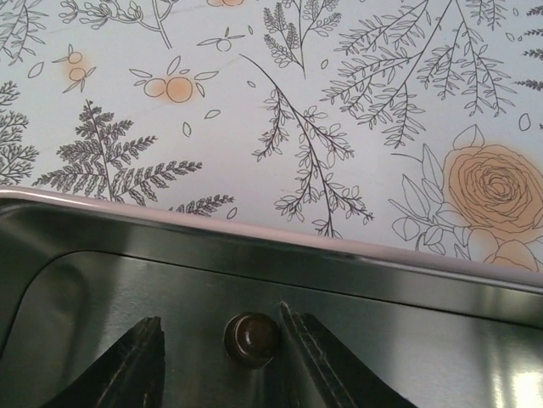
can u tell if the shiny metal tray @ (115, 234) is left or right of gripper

left

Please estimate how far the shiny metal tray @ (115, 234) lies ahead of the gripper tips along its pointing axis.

1.0 cm

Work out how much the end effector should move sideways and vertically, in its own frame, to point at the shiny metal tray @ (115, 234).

3.0 cm to the left, 2.4 cm up

